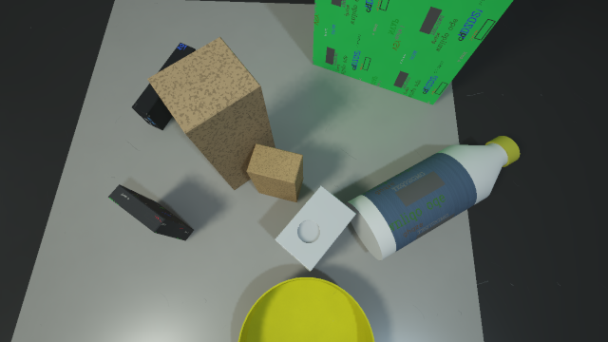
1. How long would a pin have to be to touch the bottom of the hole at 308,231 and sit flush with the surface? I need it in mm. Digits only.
4
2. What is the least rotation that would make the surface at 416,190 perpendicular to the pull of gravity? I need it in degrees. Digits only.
13
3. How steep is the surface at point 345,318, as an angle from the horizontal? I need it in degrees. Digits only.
0
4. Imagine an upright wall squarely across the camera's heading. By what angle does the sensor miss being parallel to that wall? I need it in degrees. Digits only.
72
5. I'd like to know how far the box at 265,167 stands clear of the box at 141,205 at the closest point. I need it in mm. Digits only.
77
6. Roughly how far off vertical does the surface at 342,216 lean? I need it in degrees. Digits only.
90
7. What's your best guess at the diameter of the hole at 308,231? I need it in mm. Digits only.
19
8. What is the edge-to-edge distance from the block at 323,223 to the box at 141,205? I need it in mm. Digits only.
93
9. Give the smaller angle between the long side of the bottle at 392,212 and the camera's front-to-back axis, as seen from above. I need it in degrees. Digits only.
62
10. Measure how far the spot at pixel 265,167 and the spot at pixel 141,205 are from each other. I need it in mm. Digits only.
110
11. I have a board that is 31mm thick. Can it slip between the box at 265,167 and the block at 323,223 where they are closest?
No.
